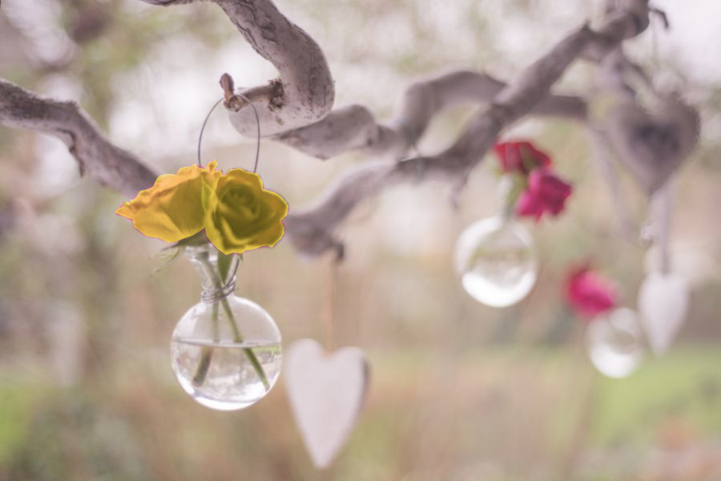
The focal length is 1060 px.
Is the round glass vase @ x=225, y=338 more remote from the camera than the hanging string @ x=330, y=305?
No.
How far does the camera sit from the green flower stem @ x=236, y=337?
~74.8 centimeters.
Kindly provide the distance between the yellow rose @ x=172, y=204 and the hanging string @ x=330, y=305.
~30.4 centimeters.
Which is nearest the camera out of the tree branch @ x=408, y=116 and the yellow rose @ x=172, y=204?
The yellow rose.
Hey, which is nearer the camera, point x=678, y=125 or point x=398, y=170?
Point x=398, y=170.
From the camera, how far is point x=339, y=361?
~99.5 centimeters.
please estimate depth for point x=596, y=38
~94.3 centimeters.
